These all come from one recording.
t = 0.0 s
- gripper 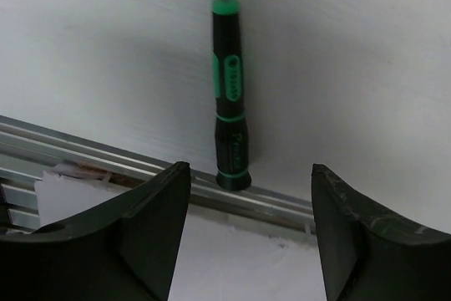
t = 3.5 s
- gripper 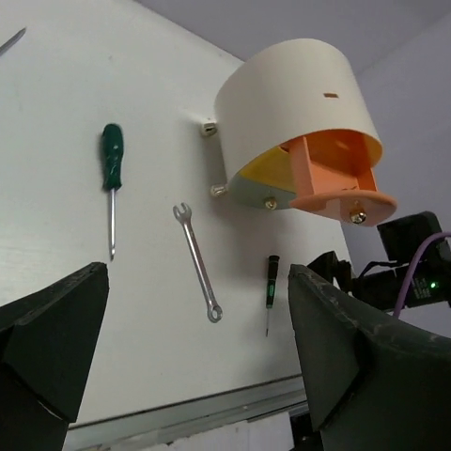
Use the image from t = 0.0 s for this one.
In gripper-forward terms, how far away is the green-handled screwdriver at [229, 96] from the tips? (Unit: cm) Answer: About 2.0cm.
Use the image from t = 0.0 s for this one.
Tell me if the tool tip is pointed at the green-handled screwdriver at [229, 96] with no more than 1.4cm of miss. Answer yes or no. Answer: No.
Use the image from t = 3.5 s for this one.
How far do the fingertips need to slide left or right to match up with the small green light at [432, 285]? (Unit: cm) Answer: Right: 27.5cm.
